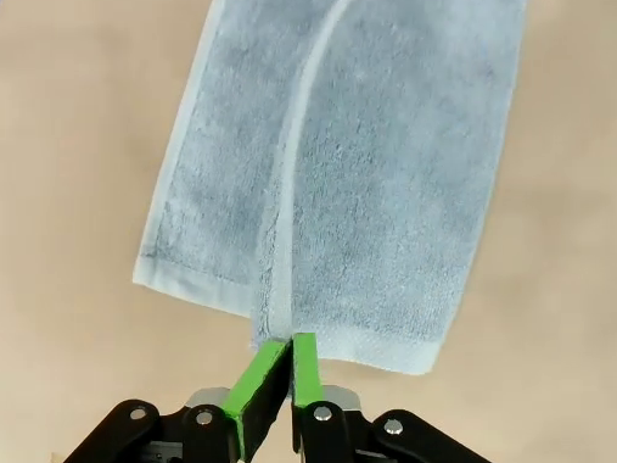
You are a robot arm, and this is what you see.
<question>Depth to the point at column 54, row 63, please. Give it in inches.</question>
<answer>7.9 in</answer>
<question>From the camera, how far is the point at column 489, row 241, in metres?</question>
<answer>0.243 m</answer>
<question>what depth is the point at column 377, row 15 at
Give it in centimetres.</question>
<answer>21.3 cm</answer>
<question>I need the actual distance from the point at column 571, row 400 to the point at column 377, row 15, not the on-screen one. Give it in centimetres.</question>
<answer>29.4 cm</answer>
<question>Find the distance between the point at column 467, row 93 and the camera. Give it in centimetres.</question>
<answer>22.7 cm</answer>
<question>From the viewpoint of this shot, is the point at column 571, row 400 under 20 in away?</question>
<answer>Yes</answer>
